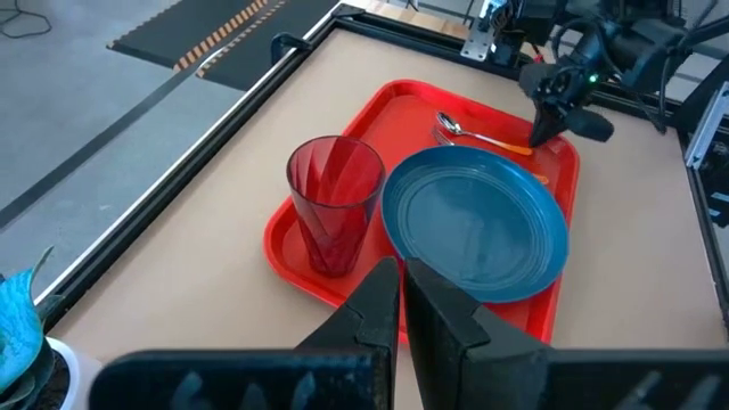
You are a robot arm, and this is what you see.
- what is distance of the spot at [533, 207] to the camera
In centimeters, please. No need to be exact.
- about 53 centimeters
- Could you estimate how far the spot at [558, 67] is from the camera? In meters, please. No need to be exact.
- about 0.51 meters
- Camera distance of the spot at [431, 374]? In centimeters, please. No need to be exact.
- about 8 centimeters
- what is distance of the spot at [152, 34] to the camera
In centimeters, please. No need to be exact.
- about 224 centimeters
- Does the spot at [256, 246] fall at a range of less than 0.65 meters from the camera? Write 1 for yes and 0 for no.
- 1
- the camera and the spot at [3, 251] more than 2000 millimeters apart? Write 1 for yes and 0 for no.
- 0
